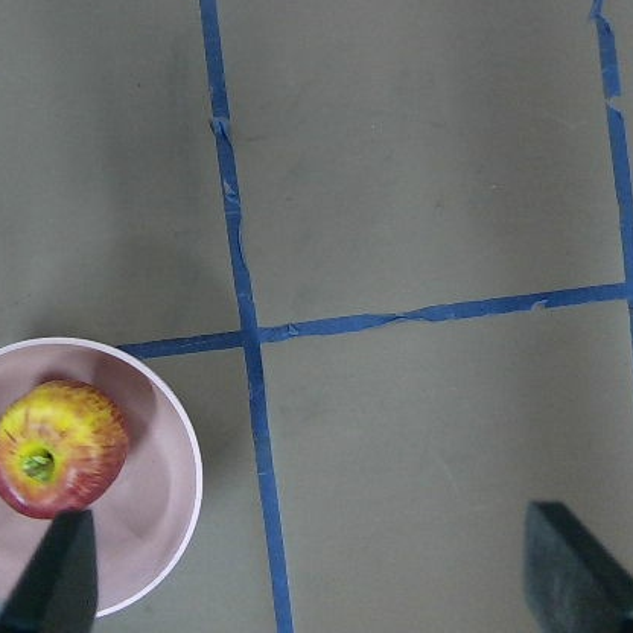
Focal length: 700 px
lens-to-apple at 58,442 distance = 36.3 centimetres
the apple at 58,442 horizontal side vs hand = Left
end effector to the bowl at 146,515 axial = 26.1 centimetres
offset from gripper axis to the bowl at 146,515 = Left: 7.8 centimetres and down: 11.8 centimetres
